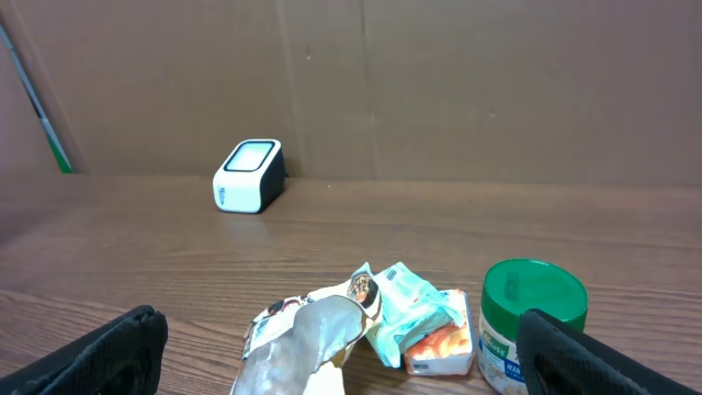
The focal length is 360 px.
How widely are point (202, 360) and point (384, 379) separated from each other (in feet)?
0.537

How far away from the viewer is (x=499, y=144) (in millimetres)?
570

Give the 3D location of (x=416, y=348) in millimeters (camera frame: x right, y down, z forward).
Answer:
(53, 119, 277)

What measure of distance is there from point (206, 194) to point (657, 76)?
0.731 meters

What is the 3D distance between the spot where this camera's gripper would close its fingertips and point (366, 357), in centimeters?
23.5

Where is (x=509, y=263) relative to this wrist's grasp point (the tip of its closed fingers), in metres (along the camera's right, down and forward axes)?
(0.122, 0.016, 0.173)

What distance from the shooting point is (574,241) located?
16.59 inches

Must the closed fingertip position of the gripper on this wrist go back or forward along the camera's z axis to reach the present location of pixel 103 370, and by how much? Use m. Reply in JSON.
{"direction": "back", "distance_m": 0.027}

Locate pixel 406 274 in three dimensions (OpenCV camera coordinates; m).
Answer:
(0.055, 0.075, 0.337)

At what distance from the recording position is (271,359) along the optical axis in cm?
26.6

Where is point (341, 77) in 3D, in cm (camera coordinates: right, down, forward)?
(-1.1, -20.0, 60.0)

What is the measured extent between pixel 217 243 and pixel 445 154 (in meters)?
0.390

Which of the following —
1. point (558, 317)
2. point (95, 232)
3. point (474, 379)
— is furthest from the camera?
point (95, 232)

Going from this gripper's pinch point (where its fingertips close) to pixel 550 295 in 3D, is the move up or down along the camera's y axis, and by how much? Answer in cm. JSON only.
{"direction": "down", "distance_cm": 3.1}

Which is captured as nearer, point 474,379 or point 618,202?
point 474,379

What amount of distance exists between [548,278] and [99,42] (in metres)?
0.893

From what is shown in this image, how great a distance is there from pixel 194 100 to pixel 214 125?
62mm

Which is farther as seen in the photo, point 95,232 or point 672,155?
point 95,232

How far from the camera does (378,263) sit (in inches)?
16.63

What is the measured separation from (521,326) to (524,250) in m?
0.362

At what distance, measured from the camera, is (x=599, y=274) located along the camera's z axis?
366mm

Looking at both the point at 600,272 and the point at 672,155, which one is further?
the point at 672,155

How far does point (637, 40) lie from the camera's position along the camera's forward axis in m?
0.464

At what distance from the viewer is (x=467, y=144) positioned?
0.584 m

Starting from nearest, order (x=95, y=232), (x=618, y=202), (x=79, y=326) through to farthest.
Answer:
(x=79, y=326) < (x=618, y=202) < (x=95, y=232)

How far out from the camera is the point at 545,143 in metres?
0.548

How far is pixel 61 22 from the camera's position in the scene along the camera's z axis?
2.414 ft
